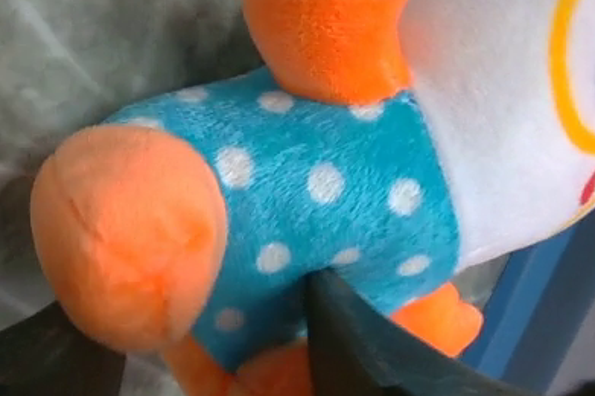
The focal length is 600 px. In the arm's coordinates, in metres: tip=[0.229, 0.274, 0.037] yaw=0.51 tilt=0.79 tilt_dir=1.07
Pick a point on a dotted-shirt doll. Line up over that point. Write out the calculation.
Dotted-shirt doll: at (480, 61)
Going straight down, the gripper lands at: (215, 273)
Offset right in the image ≈ 0.039 m
Offset up in the image ≈ 0.054 m
Image right, in the arm's axes = (cos(yaw), sin(yaw)) = (cos(0.51), sin(0.51)) = (0.873, 0.488)
Image up, in the arm's axes = (-sin(yaw), cos(yaw)) = (-0.488, 0.873)
Move = offset right × image right + offset up × image up = 0.039 × (0.873, 0.488) + 0.054 × (-0.488, 0.873) = (0.008, 0.066) m
Goal = tip + move = (0.229, 0.274) + (0.008, 0.066) = (0.237, 0.340) m
Length of the move = √(0.008² + 0.066²) = 0.066 m
Lined up already (within 0.02 m)? 0.066 ≥ 0.02, so no
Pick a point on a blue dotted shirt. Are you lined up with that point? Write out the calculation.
Blue dotted shirt: at (327, 186)
Going straight down, the gripper lands at: (215, 273)
Offset right in the image ≈ 0.005 m
Offset up in the image ≈ 0.034 m
Image right, in the arm's axes = (cos(yaw), sin(yaw)) = (cos(0.51), sin(0.51)) = (0.873, 0.488)
Image up, in the arm's axes = (-sin(yaw), cos(yaw)) = (-0.488, 0.873)
Move = offset right × image right + offset up × image up = 0.005 × (0.873, 0.488) + 0.034 × (-0.488, 0.873) = (-0.012, 0.032) m
Goal = tip + move = (0.229, 0.274) + (-0.012, 0.032) = (0.217, 0.306) m
Length of the move = √((-0.012)² + 0.032²) = 0.034 m
Lined up (within 0.02 m)? 0.034 ≥ 0.02, so no
